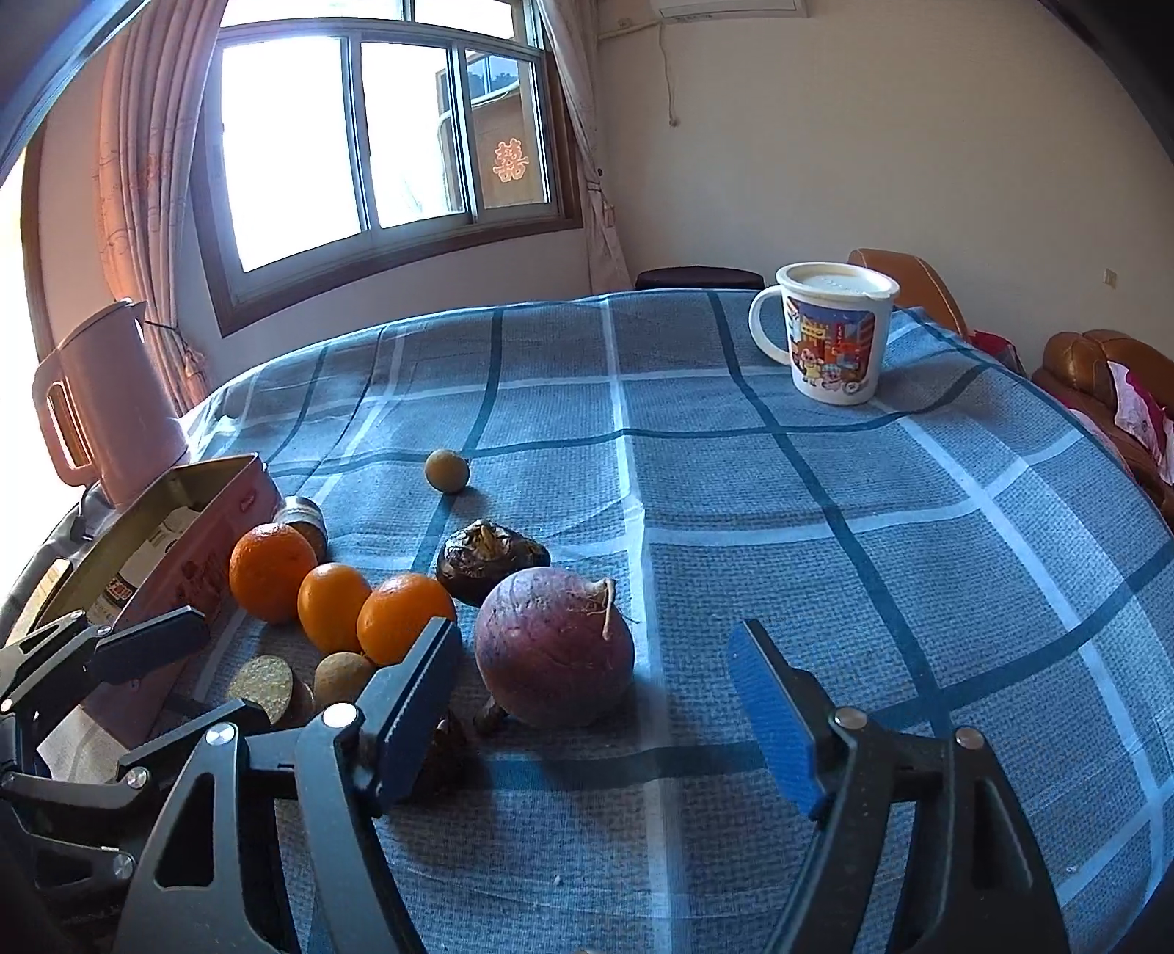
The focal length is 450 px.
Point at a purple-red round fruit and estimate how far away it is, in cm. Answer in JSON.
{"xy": [552, 641], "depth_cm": 11.5}
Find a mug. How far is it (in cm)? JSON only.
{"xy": [837, 310], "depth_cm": 25.8}
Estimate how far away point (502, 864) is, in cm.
9.8
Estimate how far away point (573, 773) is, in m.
0.122
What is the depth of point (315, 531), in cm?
20.7
